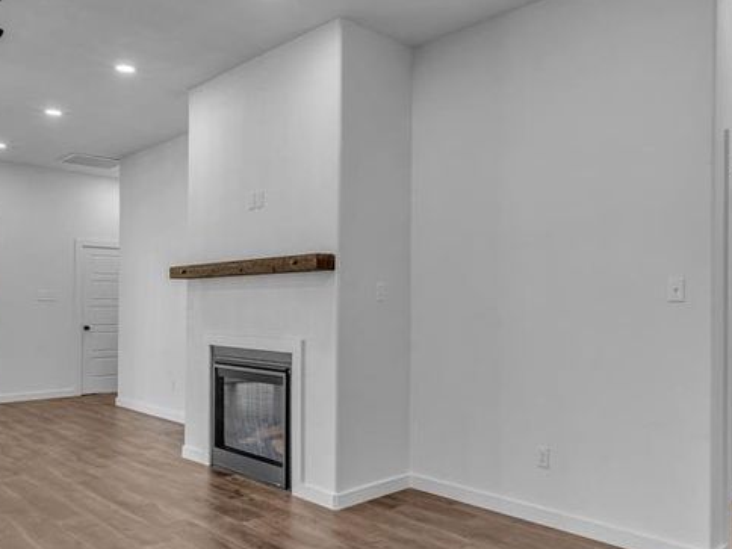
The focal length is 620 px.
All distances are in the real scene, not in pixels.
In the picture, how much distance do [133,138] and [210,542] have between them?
481 centimetres

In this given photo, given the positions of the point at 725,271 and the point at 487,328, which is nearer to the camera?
the point at 725,271

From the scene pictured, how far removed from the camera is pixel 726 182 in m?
3.16

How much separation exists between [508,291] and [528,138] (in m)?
0.91

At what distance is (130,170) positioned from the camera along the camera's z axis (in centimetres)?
729

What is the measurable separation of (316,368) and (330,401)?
237mm

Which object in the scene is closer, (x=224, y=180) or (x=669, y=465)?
(x=669, y=465)

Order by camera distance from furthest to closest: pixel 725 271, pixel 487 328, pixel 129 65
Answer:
1. pixel 129 65
2. pixel 487 328
3. pixel 725 271

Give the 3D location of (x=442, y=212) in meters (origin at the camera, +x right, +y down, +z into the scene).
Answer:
(0.49, -0.40, 4.14)

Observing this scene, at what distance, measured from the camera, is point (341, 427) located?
12.5 ft

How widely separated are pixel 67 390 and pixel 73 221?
2.21m

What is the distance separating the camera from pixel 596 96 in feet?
11.3

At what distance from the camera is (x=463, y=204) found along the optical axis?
4026 mm

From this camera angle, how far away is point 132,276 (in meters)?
7.12

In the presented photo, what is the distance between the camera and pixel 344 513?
3.67 m

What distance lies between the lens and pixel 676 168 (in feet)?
10.4

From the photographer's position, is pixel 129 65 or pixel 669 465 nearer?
pixel 669 465

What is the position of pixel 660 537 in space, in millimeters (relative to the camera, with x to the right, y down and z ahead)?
(1446, 1303, 3101)

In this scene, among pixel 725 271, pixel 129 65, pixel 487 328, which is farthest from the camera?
pixel 129 65

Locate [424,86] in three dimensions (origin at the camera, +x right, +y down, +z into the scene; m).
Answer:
(0.39, -1.27, 4.31)

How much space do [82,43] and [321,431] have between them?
310 centimetres

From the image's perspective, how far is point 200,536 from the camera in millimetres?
3277

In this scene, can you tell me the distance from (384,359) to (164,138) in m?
3.97
